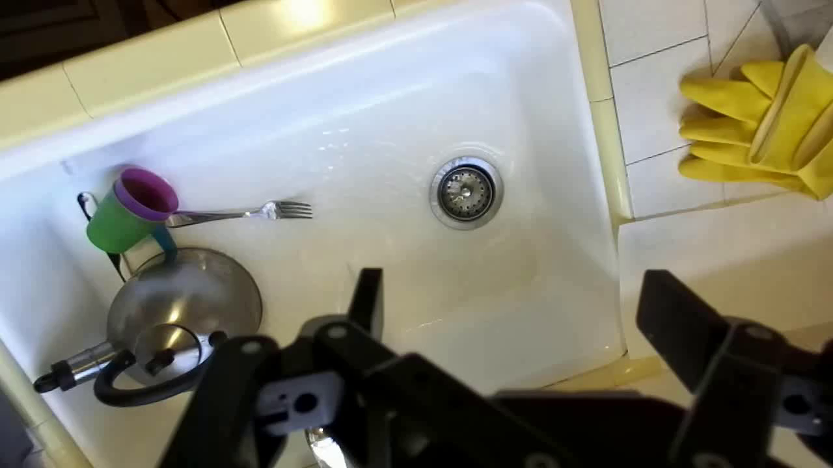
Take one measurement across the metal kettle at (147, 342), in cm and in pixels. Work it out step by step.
Physical span: about 22.9 cm
Opposite edges: (93, 389), (238, 264)
Span in the image = sqrt((238 - 93)^2 + (389 - 264)^2) = 191 px
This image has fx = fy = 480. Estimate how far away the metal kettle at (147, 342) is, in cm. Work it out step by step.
Depth = focal length * physical span / span in the image = 480 * 22.9 / 191 = 57.5 cm
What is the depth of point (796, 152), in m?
0.527
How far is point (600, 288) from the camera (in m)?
0.640
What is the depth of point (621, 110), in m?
0.546
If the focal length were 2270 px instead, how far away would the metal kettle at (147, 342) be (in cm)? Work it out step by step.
Depth = focal length * physical span / span in the image = 2270 * 22.9 / 191 = 272.2 cm
